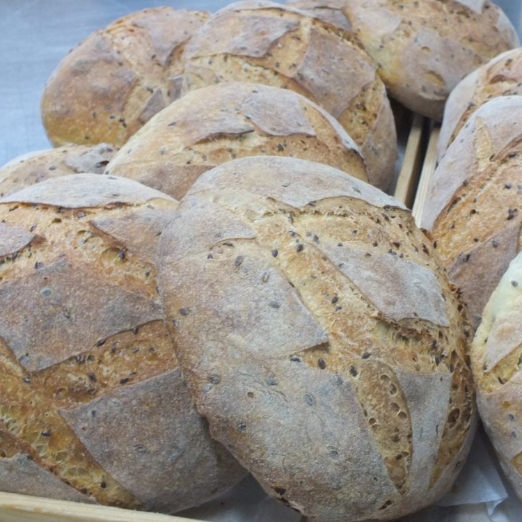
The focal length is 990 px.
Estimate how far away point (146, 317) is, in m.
0.776
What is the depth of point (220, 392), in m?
0.723
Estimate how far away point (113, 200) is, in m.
0.811
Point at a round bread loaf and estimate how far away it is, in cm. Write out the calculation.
Location: (231, 136)
Endpoints: (114, 157), (339, 126)
Apparent size = √((339 - 114)² + (157 - 126)²) = 227 px
Actual size ≈ 21.0 cm
Distance from the camera = focal length · actual size / apparent size = 990 · 21.0 / 227 = 91.6 cm
